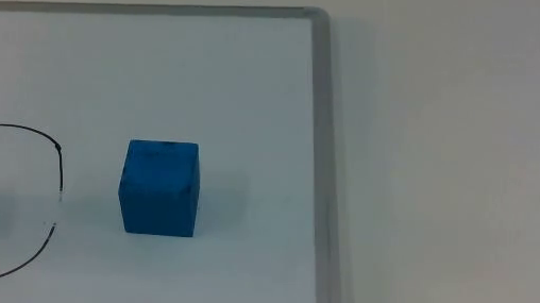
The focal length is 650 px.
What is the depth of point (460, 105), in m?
0.553
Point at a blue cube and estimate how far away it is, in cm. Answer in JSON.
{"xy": [162, 172], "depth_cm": 44.5}
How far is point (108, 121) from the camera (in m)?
0.554
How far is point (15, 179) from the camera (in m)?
0.516
